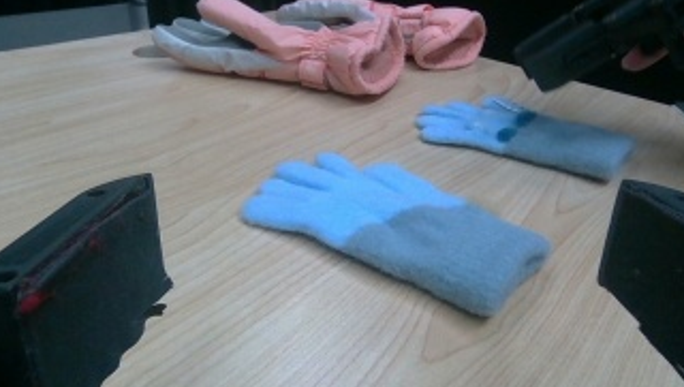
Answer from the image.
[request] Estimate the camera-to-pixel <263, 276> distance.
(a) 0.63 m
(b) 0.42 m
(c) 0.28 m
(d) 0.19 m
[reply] d
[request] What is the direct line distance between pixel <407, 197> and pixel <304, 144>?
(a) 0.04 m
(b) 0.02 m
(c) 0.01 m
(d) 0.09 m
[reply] d
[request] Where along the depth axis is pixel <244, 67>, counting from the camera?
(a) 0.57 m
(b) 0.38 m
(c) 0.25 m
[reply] b
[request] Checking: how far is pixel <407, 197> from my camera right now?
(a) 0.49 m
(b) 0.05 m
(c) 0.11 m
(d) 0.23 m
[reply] d
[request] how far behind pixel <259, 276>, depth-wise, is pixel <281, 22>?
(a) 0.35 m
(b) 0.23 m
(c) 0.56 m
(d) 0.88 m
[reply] b
